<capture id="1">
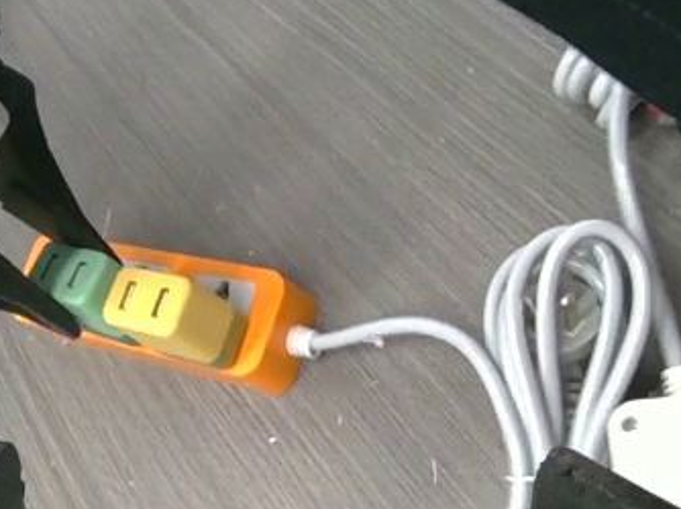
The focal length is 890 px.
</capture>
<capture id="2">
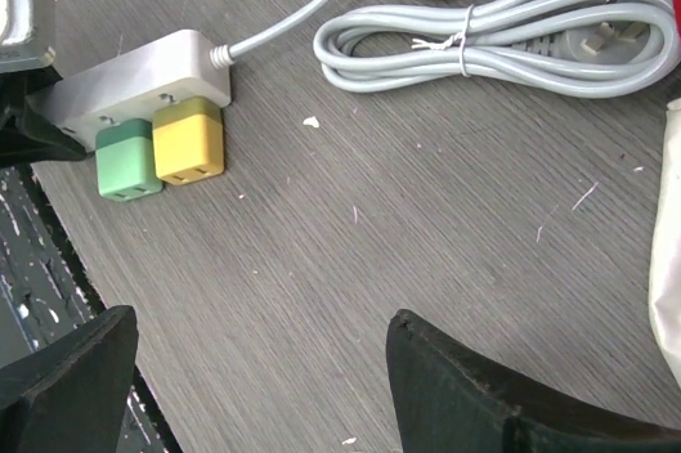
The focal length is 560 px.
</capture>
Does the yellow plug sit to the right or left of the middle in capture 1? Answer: Left.
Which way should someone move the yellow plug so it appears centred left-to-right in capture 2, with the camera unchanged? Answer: Right.
